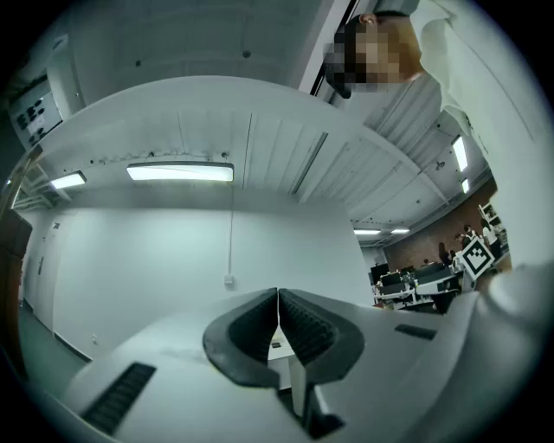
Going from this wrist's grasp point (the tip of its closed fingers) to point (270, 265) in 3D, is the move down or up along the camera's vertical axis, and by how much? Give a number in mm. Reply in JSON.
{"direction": "down", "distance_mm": 430}

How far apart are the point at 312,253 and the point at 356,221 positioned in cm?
243.7

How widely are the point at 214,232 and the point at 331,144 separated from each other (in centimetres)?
166.4

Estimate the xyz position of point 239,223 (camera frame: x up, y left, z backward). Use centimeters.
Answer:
(-1.4, 47.3, -158.2)

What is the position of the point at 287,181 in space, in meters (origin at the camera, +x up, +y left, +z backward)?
(0.606, -0.150, -1.856)

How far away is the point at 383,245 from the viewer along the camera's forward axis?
18.132ft

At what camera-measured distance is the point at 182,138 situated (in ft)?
3.493

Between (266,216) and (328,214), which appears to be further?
(328,214)

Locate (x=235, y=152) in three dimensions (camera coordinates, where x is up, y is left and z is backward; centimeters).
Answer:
(80.4, 48.8, -135.6)

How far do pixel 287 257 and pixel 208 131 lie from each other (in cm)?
165.1

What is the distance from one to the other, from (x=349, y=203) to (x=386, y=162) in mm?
1100

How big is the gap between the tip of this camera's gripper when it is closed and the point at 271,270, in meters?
1.387

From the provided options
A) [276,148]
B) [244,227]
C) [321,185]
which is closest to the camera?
[276,148]

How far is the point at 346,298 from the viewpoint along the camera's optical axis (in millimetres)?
1459

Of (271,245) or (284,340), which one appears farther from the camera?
(271,245)

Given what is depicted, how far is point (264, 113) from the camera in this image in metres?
0.906

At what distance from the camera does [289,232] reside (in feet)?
5.649

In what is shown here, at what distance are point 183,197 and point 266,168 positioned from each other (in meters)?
1.180

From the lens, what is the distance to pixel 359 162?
161.4 centimetres

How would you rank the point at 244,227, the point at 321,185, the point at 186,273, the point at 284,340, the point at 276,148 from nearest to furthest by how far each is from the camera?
the point at 284,340, the point at 186,273, the point at 276,148, the point at 244,227, the point at 321,185

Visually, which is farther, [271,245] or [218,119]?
[271,245]

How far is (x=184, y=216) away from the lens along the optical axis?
1416 mm

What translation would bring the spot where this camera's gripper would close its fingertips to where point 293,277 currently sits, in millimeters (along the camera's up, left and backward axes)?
(-580, -180, -1325)

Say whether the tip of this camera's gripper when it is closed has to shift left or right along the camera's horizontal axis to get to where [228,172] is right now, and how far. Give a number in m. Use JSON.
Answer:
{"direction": "left", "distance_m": 0.480}

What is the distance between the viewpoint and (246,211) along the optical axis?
5.571ft

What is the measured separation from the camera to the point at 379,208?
9.282 feet

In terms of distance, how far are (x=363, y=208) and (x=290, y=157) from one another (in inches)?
90.26
